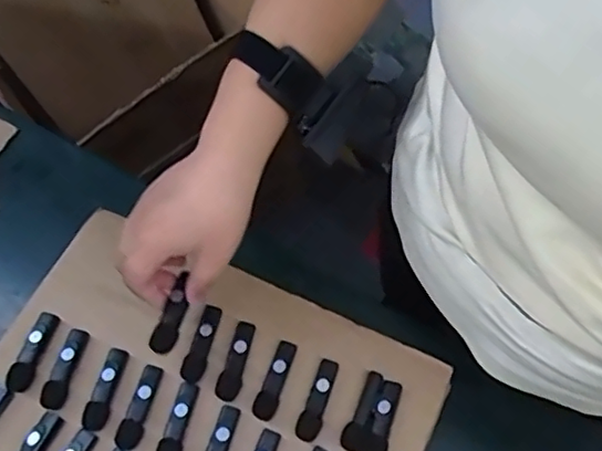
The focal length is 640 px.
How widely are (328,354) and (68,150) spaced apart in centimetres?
38.7

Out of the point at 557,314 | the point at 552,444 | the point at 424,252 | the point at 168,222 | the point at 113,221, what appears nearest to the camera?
the point at 557,314

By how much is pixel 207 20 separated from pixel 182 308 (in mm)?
749

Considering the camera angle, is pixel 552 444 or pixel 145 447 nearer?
pixel 145 447

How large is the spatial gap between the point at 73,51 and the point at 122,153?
0.295 m

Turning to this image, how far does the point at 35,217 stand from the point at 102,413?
0.261m

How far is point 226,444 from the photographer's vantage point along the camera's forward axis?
1.612ft

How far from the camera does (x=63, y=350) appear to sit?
1.715ft

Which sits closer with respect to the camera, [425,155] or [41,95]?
[425,155]

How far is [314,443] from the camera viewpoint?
49.5cm

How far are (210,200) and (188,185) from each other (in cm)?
1.9

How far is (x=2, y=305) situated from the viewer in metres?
0.628

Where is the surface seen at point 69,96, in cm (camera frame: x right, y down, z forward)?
(-37.3, -20.7, 104.2)

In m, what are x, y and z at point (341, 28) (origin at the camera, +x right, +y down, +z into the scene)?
(0.027, -0.134, 0.432)

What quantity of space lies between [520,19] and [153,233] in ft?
0.927

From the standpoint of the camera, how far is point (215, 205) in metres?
0.444

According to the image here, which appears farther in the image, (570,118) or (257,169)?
(257,169)

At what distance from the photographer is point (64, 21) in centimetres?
97.6

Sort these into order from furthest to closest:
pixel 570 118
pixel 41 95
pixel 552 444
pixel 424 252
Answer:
1. pixel 41 95
2. pixel 552 444
3. pixel 424 252
4. pixel 570 118

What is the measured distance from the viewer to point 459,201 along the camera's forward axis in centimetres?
38.2

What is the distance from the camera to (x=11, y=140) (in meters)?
0.704

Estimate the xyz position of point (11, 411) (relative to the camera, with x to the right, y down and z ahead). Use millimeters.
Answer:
(-228, 147, 512)

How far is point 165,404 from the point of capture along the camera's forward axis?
0.508 m
